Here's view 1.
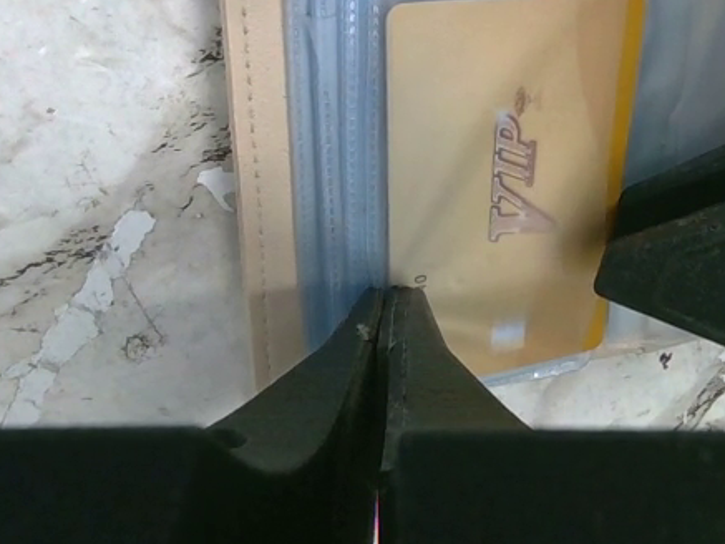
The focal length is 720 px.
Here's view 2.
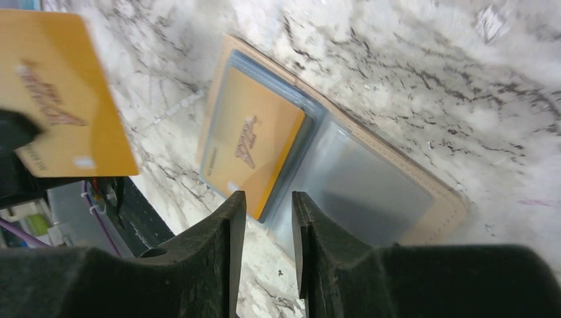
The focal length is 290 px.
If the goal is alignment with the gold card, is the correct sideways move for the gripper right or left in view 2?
Left.
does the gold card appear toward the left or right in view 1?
Right.
